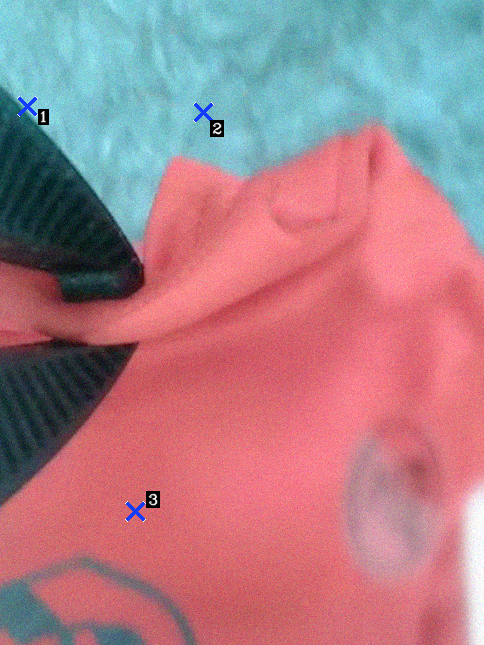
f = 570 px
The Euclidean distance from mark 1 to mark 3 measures 124 mm.
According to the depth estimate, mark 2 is 158 mm from the camera.
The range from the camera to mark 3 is 154 mm.
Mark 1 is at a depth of 172 mm.
